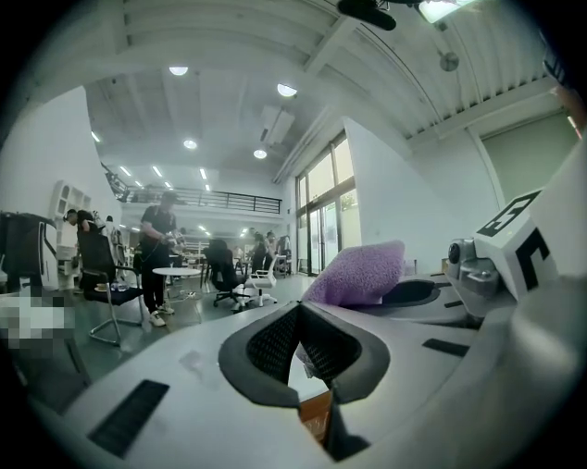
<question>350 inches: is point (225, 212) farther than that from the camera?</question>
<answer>no</answer>
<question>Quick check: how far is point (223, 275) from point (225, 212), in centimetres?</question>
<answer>404.8 centimetres</answer>
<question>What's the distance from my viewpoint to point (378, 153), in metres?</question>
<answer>2.183 metres</answer>
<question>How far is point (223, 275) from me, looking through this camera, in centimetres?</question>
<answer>192.8 centimetres</answer>
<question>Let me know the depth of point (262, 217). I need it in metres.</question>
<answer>5.883 metres</answer>
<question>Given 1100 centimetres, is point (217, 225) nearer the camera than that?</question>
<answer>yes</answer>
